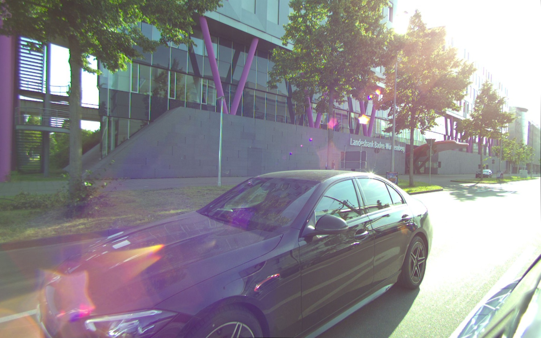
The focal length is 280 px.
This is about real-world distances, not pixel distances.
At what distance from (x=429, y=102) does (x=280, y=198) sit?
19978 millimetres

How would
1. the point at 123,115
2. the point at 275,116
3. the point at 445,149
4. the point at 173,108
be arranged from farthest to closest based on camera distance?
the point at 445,149 → the point at 275,116 → the point at 173,108 → the point at 123,115

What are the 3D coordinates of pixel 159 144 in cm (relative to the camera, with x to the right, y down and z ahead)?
(-730, -137, 1900)

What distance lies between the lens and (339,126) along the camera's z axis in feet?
113

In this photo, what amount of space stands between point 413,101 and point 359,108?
1843 cm

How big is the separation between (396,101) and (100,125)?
68.2 feet

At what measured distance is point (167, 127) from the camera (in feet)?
63.3

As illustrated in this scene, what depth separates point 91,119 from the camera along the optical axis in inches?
1410

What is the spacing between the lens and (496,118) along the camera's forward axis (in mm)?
30836

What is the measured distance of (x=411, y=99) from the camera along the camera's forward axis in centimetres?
2109

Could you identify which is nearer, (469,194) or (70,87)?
(70,87)

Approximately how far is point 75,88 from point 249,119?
56.4ft

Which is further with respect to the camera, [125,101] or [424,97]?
[125,101]

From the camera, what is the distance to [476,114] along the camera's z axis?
1271 inches

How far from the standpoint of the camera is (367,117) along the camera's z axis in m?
38.3

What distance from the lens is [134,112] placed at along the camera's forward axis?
66.1 feet

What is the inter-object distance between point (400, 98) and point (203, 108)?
49.7ft

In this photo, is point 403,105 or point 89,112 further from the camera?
point 89,112

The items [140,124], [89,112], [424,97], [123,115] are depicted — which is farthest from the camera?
[89,112]

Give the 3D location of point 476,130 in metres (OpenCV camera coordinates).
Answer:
(24.97, -4.07, 33.30)

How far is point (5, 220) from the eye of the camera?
6.27 m

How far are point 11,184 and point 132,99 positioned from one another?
892 cm

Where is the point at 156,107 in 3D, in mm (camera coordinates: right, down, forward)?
(-8292, -4233, 21018)
